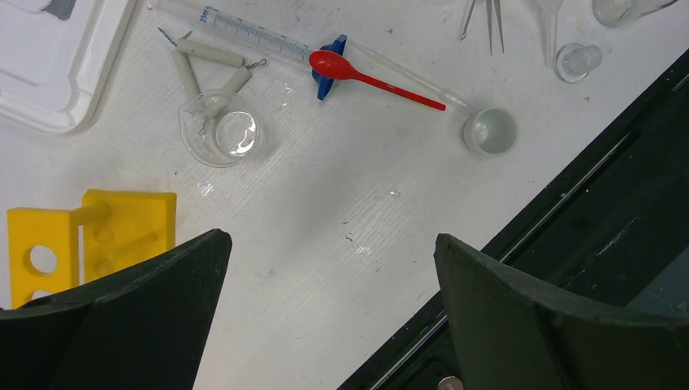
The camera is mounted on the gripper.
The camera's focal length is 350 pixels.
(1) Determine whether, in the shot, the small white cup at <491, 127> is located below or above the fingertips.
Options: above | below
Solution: above
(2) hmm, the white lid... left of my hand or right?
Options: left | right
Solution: left
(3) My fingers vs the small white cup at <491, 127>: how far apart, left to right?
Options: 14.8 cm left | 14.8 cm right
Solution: 14.8 cm right
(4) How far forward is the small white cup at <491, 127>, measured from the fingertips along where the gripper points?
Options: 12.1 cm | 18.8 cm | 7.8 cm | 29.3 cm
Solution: 18.8 cm
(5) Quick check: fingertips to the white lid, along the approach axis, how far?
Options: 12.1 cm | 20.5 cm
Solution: 20.5 cm
